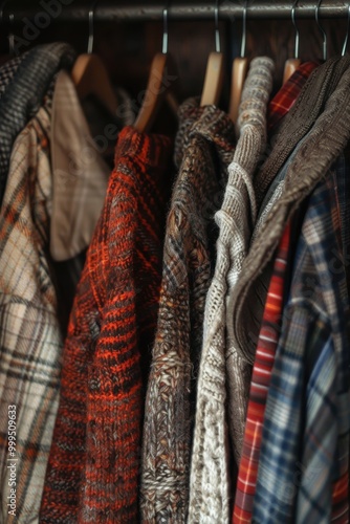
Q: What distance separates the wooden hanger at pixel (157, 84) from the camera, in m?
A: 1.25
